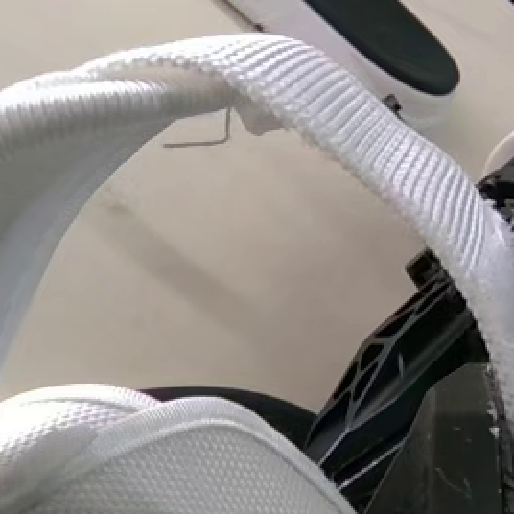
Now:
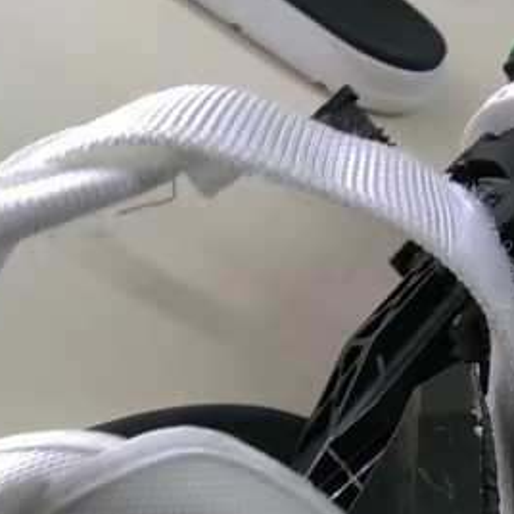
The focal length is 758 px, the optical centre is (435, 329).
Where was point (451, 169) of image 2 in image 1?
[479, 186]
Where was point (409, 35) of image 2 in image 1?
[427, 58]
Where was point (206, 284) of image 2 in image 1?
[216, 272]
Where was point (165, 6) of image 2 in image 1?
out of view
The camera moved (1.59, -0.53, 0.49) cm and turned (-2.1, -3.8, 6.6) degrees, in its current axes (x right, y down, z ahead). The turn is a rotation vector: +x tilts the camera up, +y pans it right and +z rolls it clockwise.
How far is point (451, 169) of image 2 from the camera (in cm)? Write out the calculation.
In image 1: (479, 186)
Lens distortion: small
With the camera's turn undone = (479, 186) rotated by (2.1, 3.8, -6.6) degrees = (512, 149)
Parallax in x = 512 - 451 = 61 px
Pixels from centre = 512 - 435 = 77 px
Depth = (focal length * move right - pixels from centre * move ahead) / parallax = (758 * 1.59 - 77 * 0.49) / 61 = (1205.22 - 37.73) / 61 = 1167.49 / 61 = 19.1 cm
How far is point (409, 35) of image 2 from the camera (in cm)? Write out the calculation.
In image 1: (427, 58)
Lens distortion: small
With the camera's turn undone = (427, 58) rotated by (2.1, 3.8, -6.6) degrees = (444, 26)
Parallax in x = 444 - 409 = 35 px
Pixels from centre = 444 - 435 = 9 px
Depth = (focal length * move right - pixels from centre * move ahead) / parallax = (758 * 1.59 - 9 * 0.49) / 35 = (1205.22 - 4.41) / 35 = 1200.81 / 35 = 34.3 cm
